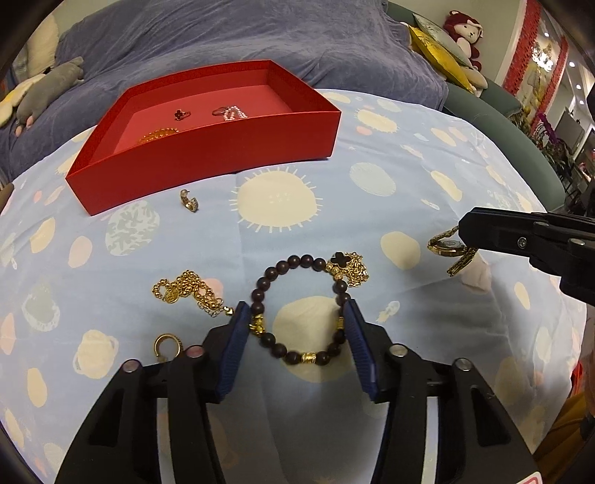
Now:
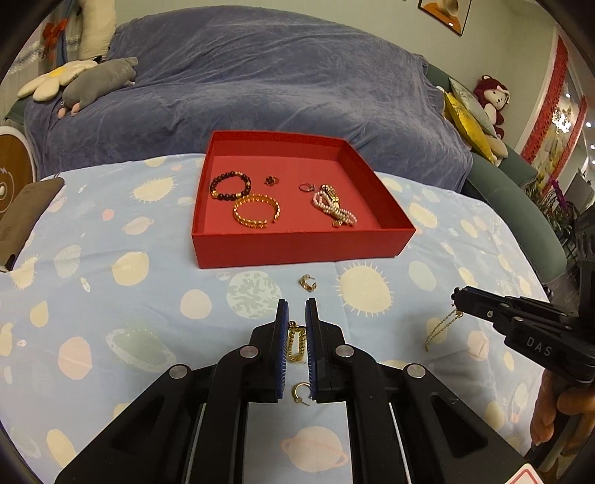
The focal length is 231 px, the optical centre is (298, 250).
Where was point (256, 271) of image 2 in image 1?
[138, 201]
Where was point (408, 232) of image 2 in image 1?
[331, 115]
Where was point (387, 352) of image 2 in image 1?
[307, 280]
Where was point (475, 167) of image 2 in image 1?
[451, 95]
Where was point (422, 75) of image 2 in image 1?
[382, 12]
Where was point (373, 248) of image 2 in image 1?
[283, 145]
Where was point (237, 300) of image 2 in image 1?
[114, 238]
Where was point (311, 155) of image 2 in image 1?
[234, 84]
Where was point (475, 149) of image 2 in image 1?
[450, 79]
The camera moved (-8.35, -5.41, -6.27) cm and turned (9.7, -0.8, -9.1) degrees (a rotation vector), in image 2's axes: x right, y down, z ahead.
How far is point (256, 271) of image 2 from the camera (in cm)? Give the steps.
Match in image 1: (138, 201)
Lens distortion: too large to triangulate
Depth ~ 22.2 cm
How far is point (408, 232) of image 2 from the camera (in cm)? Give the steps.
Match in image 1: (331, 115)
Lens distortion: too large to triangulate
Depth ~ 24.2 cm
